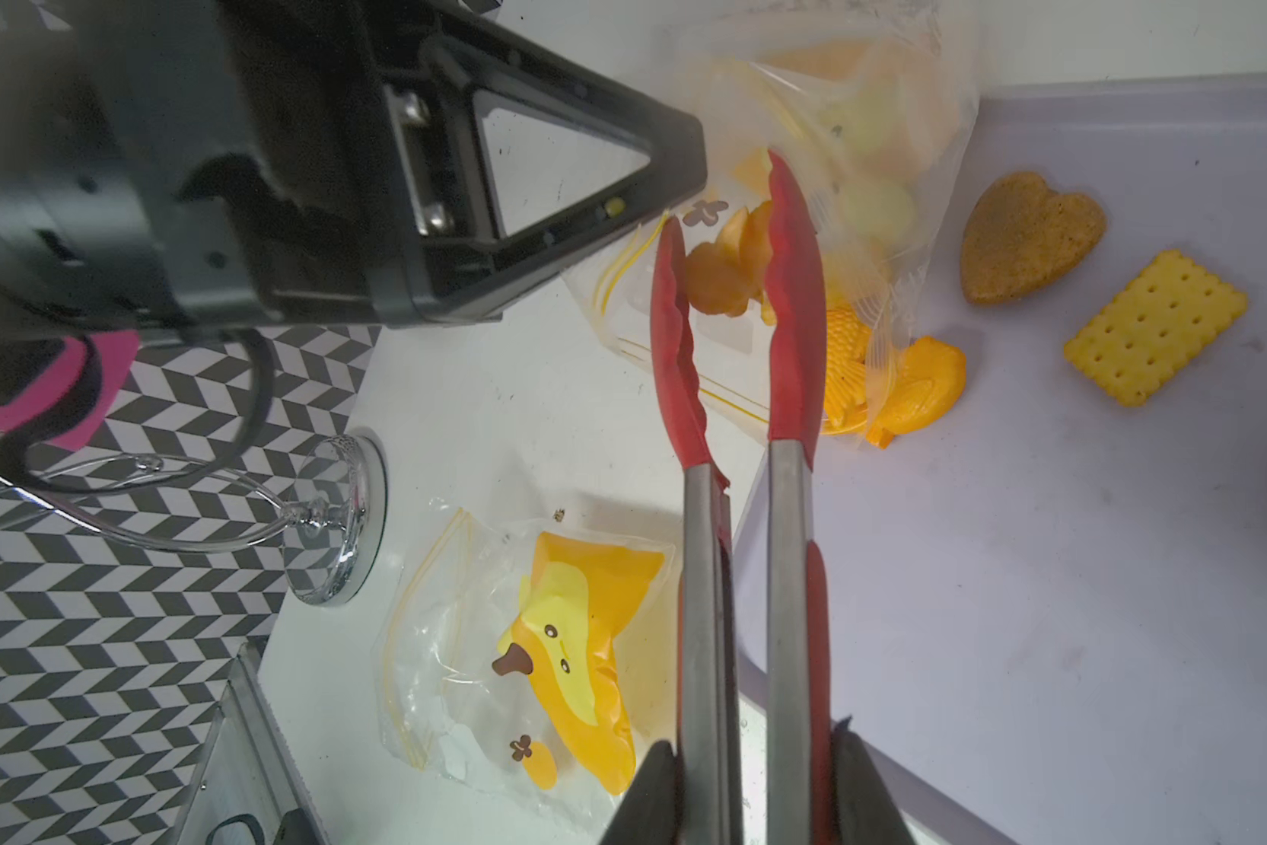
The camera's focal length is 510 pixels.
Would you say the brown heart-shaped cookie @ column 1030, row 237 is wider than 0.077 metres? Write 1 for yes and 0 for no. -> 0
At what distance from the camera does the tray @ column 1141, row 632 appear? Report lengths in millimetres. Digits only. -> 175
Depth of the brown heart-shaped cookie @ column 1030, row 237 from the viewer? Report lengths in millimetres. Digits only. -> 201
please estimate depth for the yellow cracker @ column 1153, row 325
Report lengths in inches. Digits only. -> 7.2
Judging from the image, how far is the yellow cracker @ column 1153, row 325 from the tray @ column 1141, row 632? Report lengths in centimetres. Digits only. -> 10.1
